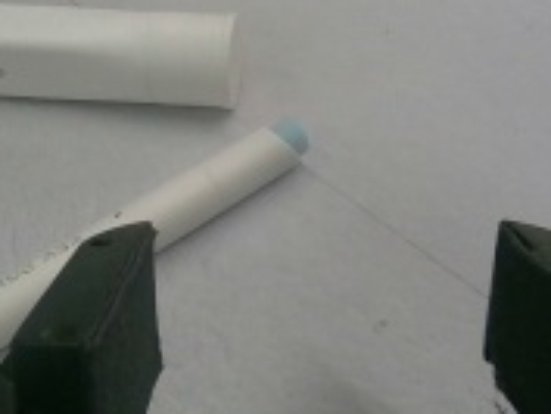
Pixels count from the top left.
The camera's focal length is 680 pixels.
Input: Do you think pixel 365,141 or pixel 540,10 is closer to the camera?
Output: Pixel 365,141
Input: farther from camera: pixel 116,259 or pixel 291,231?
Output: Pixel 291,231
Input: What's the camera's distance to pixel 424,23? A rough figure will do. Write numbers in words.
Output: Two hundred seventeen millimetres
Input: How far is pixel 250,147 from me, looking through this camera? A rough figure will do. Write numbers in words.
Output: One hundred sixty-four millimetres
Input: Quick one: depth of pixel 194,365? A rough figure will do. Write numbers in words.
Output: One hundred thirty-nine millimetres
Input: Give the 3D distance separating pixel 291,231 and pixel 424,23. A rough figure will do. Write numbers in words.
Output: Ninety-five millimetres
